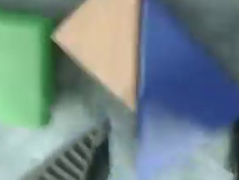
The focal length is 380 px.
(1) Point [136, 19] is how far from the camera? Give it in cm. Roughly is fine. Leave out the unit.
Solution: 11
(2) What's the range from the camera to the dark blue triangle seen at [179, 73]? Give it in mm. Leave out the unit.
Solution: 112
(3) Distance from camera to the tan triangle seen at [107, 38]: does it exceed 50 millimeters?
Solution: Yep.
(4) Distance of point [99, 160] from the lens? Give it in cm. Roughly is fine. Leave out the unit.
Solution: 11
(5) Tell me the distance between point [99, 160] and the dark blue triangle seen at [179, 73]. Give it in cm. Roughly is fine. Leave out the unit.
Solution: 4
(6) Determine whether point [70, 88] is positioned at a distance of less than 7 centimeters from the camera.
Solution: Nope.
